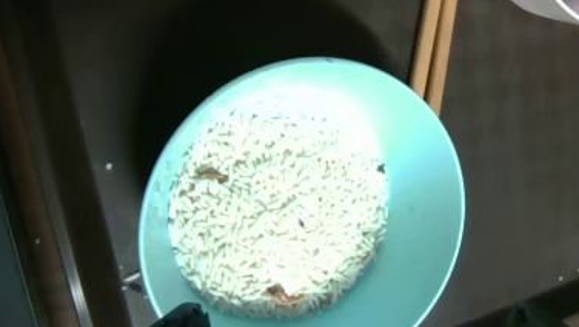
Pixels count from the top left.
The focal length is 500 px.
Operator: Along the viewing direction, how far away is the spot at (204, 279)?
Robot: Estimated at 20.2 centimetres.
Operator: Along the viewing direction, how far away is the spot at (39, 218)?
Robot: Estimated at 19.8 centimetres.
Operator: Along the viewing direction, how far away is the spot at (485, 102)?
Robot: Estimated at 24.2 centimetres.
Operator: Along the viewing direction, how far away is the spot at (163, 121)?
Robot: Estimated at 20.4 centimetres.
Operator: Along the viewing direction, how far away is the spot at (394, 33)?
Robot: Estimated at 22.3 centimetres.
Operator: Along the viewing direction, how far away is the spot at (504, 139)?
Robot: Estimated at 24.9 centimetres.
